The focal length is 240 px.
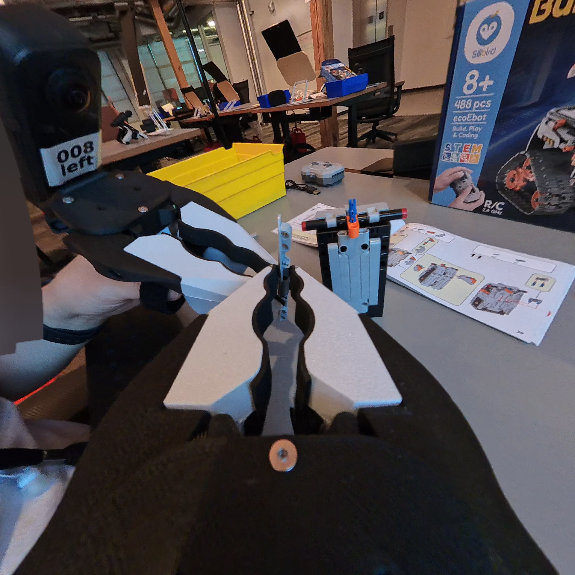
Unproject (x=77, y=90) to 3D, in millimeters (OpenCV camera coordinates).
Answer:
(-106, -99, 121)

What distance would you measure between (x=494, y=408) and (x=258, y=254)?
198mm

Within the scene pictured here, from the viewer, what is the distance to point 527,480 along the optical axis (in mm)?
141

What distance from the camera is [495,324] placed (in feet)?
0.707

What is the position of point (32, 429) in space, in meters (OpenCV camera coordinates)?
(-0.209, 0.116, 0.198)

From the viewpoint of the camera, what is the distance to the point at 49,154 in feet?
0.434

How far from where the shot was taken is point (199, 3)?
491.7 cm

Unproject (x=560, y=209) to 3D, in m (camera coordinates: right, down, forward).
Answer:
(0.319, -0.091, 0.281)

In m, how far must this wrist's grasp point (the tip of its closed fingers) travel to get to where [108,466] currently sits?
0.119

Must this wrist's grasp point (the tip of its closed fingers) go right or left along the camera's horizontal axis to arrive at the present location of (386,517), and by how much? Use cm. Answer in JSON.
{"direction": "right", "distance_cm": 1.9}

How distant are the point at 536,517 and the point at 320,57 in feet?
12.934

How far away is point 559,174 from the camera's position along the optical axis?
267mm

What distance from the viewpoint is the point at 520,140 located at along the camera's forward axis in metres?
0.277

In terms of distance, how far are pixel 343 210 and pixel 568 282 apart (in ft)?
0.782

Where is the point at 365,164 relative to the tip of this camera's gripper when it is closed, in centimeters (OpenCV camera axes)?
(20.2, -30.3, 46.5)

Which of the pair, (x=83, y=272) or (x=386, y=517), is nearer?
(x=386, y=517)

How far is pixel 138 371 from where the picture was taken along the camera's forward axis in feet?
0.752

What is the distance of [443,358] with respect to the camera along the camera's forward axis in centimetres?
20.4

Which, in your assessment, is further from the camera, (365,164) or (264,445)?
(365,164)

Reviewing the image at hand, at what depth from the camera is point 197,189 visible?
1.386 ft

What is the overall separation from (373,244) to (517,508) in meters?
0.175

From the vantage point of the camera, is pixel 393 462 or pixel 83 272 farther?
pixel 83 272

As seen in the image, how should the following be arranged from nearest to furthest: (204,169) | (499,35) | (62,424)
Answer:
(62,424)
(499,35)
(204,169)

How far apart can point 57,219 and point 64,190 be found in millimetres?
22

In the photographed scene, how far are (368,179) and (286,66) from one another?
92.42 inches

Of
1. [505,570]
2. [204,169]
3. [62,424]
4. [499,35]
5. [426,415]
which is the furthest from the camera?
[204,169]

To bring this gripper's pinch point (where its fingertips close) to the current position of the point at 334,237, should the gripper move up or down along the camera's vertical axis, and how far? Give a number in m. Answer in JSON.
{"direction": "up", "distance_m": 0.027}
